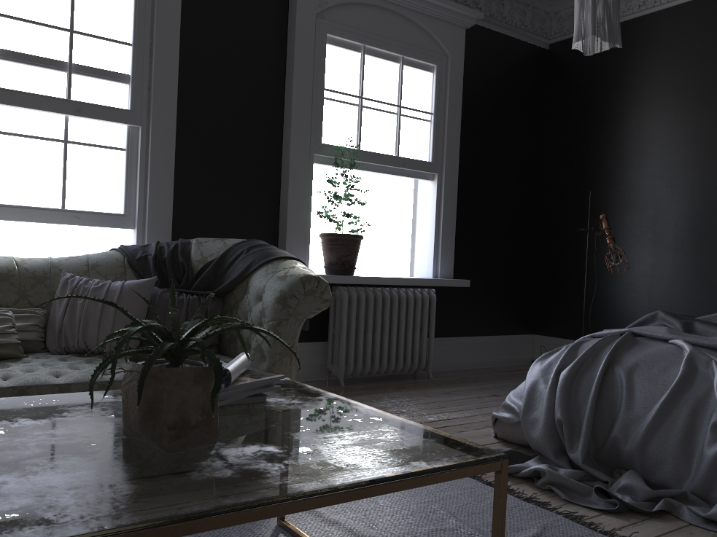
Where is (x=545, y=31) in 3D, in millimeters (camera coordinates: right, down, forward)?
(2013, -2556, 7021)

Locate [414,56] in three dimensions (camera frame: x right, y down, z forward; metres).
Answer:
(0.51, -1.93, 5.91)

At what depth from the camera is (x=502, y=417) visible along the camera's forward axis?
12.1ft

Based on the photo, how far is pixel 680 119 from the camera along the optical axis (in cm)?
590

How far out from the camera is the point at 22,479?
122cm

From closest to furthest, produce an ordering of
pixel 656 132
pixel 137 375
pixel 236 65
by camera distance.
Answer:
pixel 137 375, pixel 236 65, pixel 656 132

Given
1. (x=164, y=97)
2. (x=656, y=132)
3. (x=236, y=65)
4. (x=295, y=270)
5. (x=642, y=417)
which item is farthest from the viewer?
(x=656, y=132)

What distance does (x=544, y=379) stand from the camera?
3.56m

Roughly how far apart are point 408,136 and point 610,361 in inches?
125

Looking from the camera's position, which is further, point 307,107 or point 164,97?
point 307,107

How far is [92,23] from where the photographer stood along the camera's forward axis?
434 centimetres

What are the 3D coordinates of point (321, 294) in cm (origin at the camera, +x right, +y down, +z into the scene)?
(-21, 14, 356)

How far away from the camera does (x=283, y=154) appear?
5.26 meters

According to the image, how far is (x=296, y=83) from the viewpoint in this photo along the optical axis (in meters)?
5.18

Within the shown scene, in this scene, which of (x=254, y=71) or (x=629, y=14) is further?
(x=629, y=14)

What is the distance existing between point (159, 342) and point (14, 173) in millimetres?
3248

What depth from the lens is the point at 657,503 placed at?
2.82m

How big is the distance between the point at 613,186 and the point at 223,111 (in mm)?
3865

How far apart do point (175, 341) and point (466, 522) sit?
1.57m

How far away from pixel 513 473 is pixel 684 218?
3.74 metres

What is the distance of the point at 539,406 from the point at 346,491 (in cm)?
240

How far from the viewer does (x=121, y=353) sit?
4.71 feet
